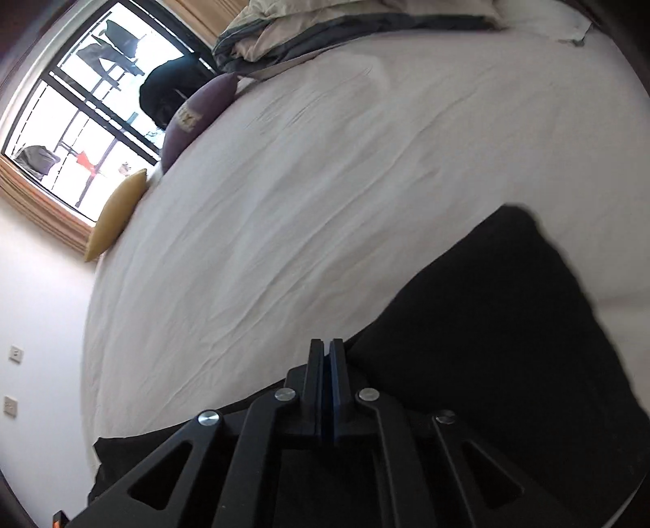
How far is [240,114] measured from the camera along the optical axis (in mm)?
443

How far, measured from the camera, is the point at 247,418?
62 mm

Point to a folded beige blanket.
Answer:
(292, 36)

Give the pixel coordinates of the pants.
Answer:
[508,325]

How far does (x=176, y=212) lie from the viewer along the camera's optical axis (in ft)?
1.125

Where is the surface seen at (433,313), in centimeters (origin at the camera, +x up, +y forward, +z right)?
(-1.3, 9.4, 4.4)

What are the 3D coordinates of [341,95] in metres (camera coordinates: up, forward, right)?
(0.234, 0.251, 0.020)

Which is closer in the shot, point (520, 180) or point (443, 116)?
point (520, 180)

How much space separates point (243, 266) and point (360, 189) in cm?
10.4

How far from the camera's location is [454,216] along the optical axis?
4.72 inches

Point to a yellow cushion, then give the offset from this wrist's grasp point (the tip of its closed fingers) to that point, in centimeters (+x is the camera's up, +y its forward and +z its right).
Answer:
(118, 210), offset (28.4, 50.0, -73.6)

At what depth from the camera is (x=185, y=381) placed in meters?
0.165

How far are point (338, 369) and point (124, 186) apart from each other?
0.983 m

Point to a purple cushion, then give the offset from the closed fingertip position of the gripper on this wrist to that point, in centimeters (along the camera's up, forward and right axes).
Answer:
(199, 117), offset (53.8, 44.5, -38.8)

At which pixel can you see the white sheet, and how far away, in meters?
(304,202), 0.184 meters

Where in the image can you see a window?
[77,122]

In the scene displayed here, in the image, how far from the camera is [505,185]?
0.112 m

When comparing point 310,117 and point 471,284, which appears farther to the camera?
point 310,117

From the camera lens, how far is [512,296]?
3.07 inches

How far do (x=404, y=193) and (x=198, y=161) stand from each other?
1.499 feet

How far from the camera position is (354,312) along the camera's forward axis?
0.407ft

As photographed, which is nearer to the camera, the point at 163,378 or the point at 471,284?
the point at 471,284
